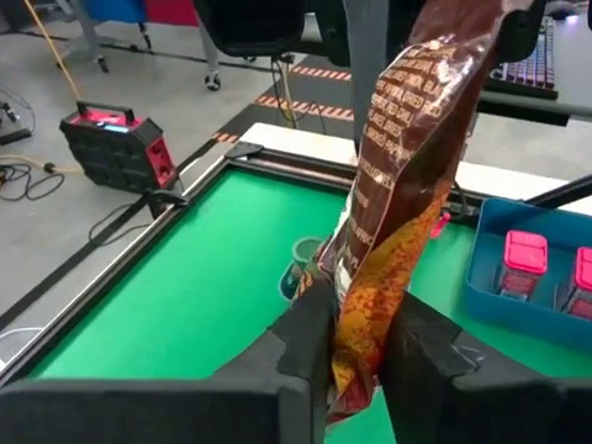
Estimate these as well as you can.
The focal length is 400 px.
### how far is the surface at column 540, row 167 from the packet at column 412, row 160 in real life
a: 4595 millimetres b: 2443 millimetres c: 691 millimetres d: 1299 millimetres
b

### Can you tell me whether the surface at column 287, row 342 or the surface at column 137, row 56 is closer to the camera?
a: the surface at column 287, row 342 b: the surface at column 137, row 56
a

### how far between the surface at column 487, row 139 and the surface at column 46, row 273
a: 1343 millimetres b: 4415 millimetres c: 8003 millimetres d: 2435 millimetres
d

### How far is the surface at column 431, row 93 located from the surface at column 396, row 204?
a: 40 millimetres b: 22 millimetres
b

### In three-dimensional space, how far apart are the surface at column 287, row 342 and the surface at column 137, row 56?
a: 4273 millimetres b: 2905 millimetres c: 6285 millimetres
a

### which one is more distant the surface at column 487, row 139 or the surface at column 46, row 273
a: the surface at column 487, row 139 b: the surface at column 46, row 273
a

